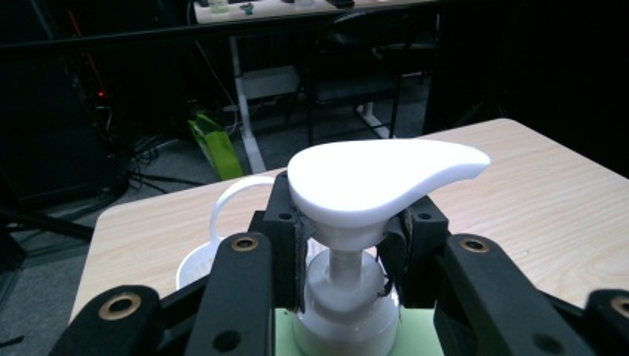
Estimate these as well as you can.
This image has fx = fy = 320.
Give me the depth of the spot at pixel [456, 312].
The spot at pixel [456, 312] sits about 7.2 cm away.

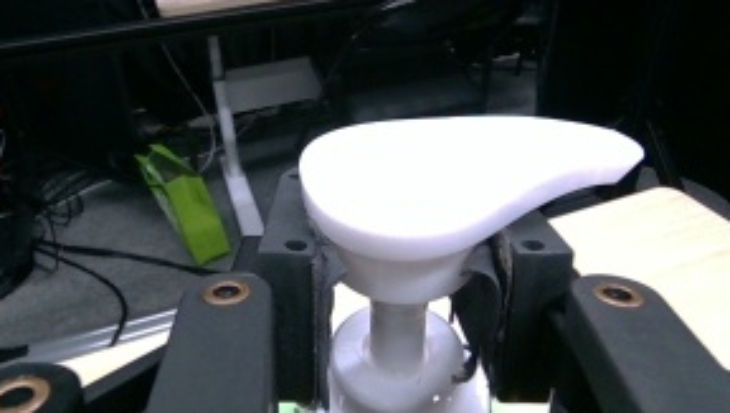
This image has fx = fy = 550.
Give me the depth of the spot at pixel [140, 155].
The spot at pixel [140, 155] sits about 143.8 cm away.

